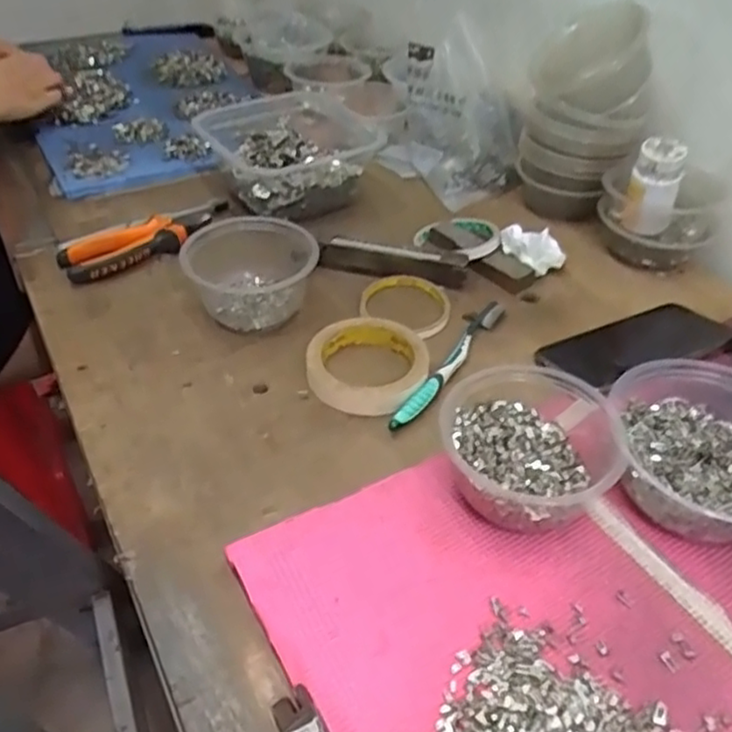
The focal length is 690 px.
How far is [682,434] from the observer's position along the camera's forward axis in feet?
1.572

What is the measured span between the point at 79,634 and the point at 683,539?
0.957 meters

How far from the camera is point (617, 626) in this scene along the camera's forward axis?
1.310ft

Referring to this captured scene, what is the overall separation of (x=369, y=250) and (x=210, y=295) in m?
0.161

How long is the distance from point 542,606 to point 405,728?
4.30 inches

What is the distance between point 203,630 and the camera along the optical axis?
406mm

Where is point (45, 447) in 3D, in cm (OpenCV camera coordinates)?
(-57.5, 14.7, 123.8)

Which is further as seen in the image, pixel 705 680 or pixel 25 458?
pixel 25 458

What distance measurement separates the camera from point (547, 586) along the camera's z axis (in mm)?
418

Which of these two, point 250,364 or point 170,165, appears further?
point 170,165

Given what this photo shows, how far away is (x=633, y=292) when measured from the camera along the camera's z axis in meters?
0.666

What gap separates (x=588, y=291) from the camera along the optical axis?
2.199 feet

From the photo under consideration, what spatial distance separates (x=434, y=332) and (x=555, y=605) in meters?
0.272

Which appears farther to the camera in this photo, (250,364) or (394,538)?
(250,364)

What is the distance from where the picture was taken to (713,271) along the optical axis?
68.5cm

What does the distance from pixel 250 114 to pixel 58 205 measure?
0.785 feet

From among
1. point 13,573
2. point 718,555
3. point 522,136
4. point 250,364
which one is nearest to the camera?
point 718,555

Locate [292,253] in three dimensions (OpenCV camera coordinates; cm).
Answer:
(-6.9, -10.5, 64.5)

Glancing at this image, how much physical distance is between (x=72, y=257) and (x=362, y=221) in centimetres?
31.4

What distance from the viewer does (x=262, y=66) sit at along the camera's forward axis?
0.986 metres

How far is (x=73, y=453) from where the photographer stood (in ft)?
4.453

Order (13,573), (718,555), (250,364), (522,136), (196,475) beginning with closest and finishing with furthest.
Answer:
(718,555) → (196,475) → (250,364) → (522,136) → (13,573)

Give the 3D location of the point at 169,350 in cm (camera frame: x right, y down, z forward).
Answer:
(-16.8, -1.3, 58.9)
